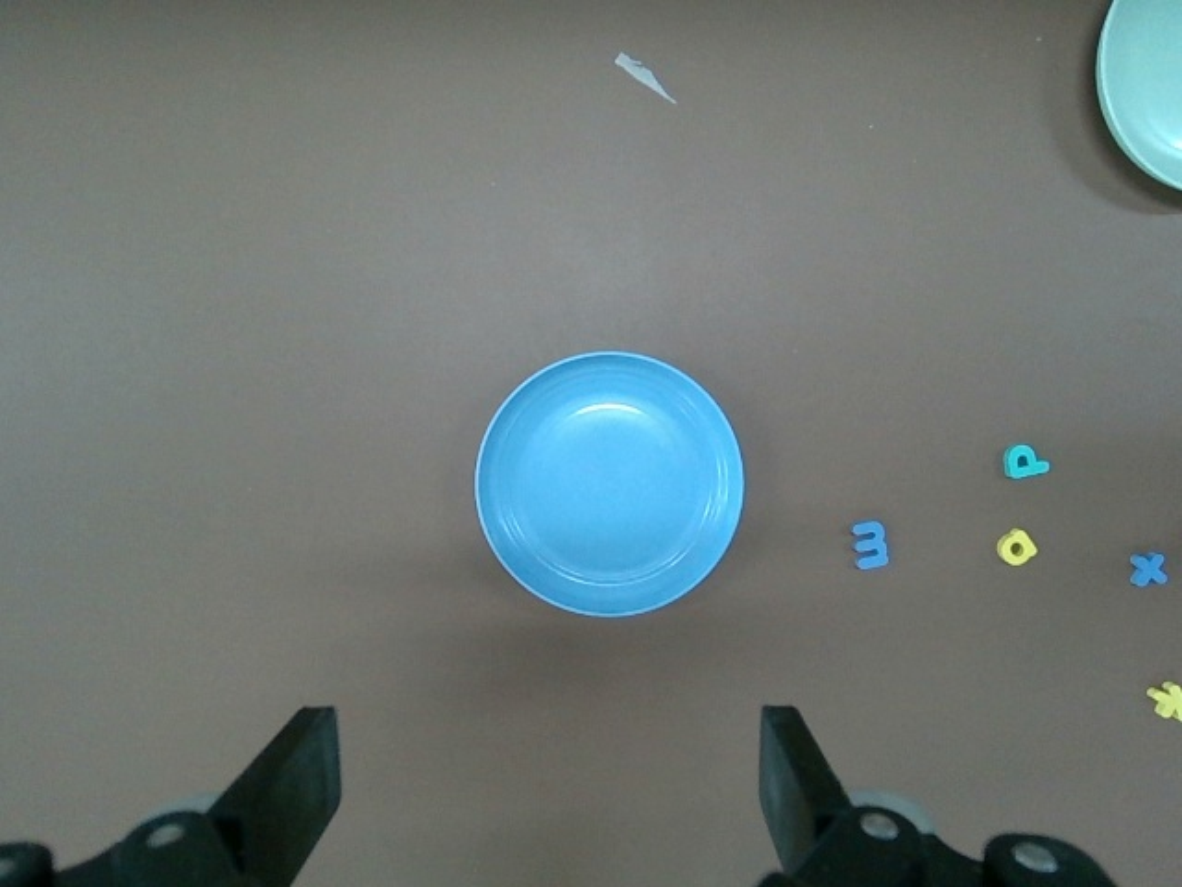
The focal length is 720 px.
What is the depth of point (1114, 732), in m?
0.577
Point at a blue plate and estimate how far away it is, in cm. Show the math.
Position in the image: (610, 466)
Endpoints: (475, 485), (743, 485)
Size in pixels = 743 - 475 = 268 px
Physical size ≈ 19.9 cm
Distance = focal length · physical size / size in pixels = 720 · 19.9 / 268 = 53.5 cm
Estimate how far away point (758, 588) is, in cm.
56.5
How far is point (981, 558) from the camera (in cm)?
56.4
